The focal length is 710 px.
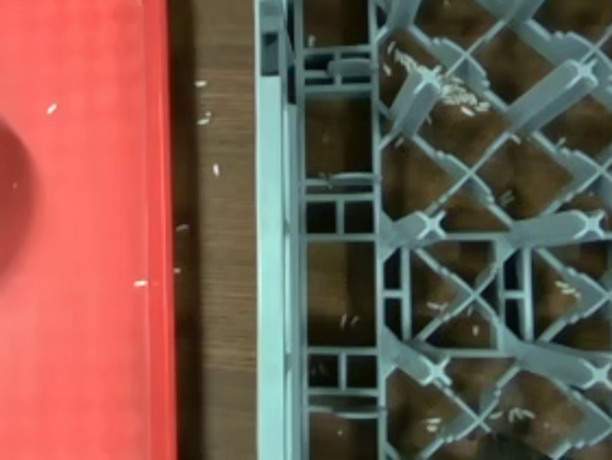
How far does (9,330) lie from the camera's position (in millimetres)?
345

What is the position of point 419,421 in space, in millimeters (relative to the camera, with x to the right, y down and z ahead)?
(50, 87, 339)

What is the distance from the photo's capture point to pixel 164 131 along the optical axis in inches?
13.35

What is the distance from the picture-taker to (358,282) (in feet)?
1.132

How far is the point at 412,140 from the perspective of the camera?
1.113 ft

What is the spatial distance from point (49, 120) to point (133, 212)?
0.068m

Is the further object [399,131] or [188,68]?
[188,68]

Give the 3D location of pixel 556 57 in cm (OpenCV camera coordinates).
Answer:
(11.2, -7.9, 34.6)

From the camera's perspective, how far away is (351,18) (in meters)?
0.353

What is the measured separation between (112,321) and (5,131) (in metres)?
0.116

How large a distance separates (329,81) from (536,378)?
163 mm

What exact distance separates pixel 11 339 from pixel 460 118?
0.247m

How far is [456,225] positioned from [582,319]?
6.7 cm

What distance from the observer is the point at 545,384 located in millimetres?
337

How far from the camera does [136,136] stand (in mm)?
351

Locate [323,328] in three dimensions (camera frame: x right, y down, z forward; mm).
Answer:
(7, 46, 344)

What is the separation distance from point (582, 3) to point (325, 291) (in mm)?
179

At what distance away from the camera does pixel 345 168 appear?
1.141 ft

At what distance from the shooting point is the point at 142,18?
1.165 feet

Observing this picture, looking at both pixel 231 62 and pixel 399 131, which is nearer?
pixel 399 131
